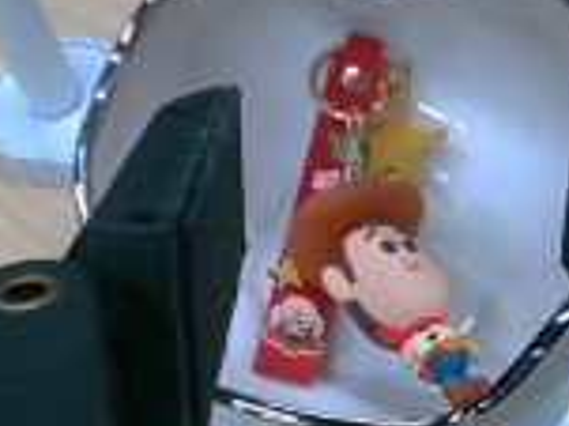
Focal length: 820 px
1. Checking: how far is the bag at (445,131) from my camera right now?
Not found
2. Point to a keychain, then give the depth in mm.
(374,250), 207 millimeters
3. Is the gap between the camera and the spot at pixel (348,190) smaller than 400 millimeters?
Yes
